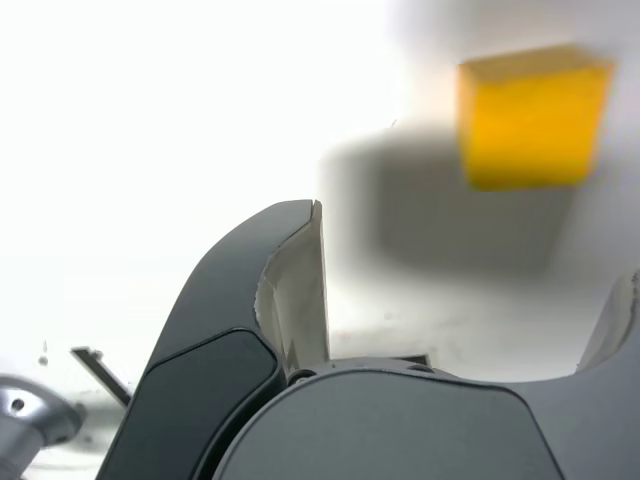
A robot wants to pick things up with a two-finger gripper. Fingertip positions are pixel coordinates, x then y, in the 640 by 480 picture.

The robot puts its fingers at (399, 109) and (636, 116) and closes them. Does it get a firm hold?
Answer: Yes

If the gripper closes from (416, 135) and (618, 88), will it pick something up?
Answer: Yes

